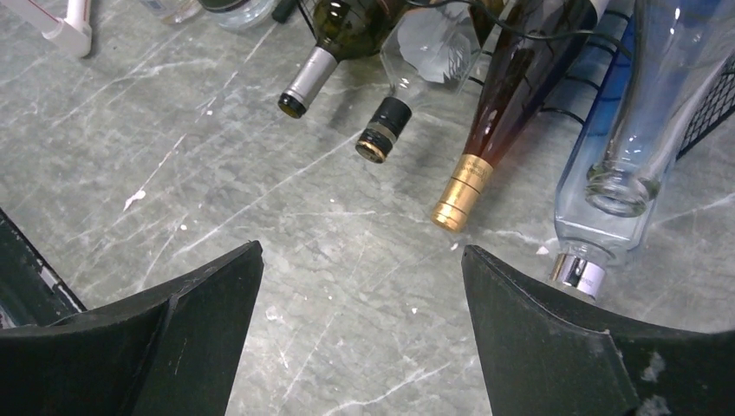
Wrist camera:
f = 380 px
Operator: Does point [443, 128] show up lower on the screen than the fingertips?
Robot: no
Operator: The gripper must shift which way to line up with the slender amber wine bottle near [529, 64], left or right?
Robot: right
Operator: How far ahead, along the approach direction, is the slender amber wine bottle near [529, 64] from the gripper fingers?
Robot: approx. 8.4 in
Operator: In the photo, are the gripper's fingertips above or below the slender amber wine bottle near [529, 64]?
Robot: below
